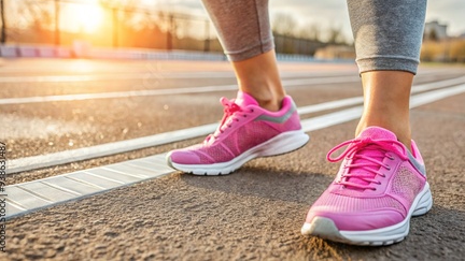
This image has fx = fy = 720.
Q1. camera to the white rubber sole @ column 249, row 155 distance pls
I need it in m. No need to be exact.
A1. 1.22

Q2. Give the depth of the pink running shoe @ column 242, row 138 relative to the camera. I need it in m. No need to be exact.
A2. 1.20

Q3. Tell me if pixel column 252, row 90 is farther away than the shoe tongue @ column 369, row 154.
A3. Yes.

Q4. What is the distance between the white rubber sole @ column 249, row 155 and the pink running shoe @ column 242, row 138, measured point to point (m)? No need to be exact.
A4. 0.03

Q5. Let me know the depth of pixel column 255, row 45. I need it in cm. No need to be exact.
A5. 124

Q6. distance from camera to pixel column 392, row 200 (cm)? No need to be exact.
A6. 94

